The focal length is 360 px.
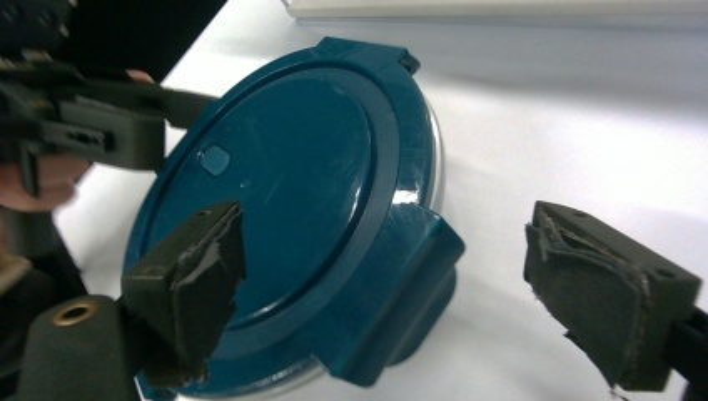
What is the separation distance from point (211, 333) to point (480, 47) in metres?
0.211

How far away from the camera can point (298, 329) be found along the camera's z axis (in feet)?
0.347

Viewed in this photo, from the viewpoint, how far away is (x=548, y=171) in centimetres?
16.2

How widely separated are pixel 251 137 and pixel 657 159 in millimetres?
166

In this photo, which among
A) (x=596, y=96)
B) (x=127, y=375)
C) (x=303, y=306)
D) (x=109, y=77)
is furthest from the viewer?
(x=109, y=77)

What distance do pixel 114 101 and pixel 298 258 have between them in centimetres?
16.2

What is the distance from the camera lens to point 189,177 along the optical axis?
0.553 ft

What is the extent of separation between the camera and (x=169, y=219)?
0.536ft

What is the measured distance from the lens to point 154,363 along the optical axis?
0.216 feet

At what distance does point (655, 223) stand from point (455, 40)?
0.493 feet

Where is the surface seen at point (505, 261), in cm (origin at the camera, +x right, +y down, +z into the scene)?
(6.5, 2.6, 15.4)

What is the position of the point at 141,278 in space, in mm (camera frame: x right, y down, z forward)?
(-37, 14, 63)

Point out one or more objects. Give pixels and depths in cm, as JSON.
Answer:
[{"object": "round blue lid", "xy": [276, 192], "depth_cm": 13.1}]

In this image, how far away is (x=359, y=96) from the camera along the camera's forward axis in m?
0.137

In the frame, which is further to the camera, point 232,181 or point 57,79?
point 57,79

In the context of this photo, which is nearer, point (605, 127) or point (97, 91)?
point (605, 127)

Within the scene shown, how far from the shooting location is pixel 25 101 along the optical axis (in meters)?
0.143

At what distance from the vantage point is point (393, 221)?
0.343 feet
